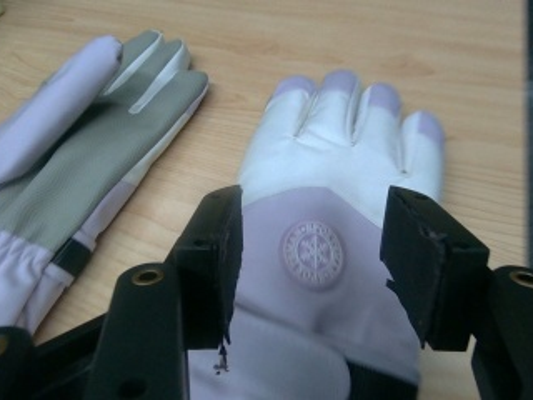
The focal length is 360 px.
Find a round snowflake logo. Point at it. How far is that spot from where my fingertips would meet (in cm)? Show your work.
Where the fingertips would meet: at (305, 227), depth: about 11.2 cm
Round snowflake logo: at (313, 255), depth: about 16.7 cm
Forward = object depth - fingertip depth = 16.7 - 11.2 = 5.5 cm
Right of the fingertips: about 0.8 cm
Down from the fingertips: about 1.7 cm
Total distance = sqrt(forward^2 + right^2 + down^2) = sqrt(5.5^2 + 0.8^2 + 1.7^2) = 5.8 cm
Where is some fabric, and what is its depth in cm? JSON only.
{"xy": [34, 192], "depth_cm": 19.3}
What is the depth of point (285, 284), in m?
0.164
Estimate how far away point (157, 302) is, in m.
0.061
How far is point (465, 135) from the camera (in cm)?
23.1
